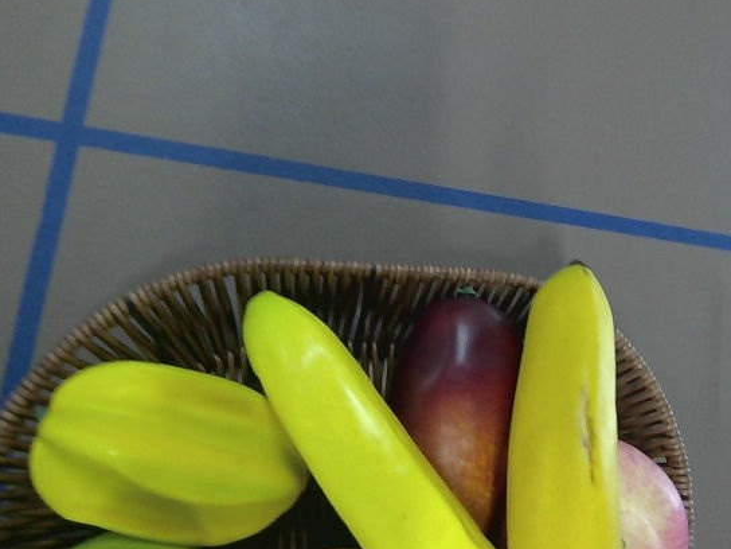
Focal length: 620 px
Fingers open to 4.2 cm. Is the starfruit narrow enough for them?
nope
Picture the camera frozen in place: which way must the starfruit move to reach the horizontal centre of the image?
right
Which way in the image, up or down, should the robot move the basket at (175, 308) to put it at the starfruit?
down
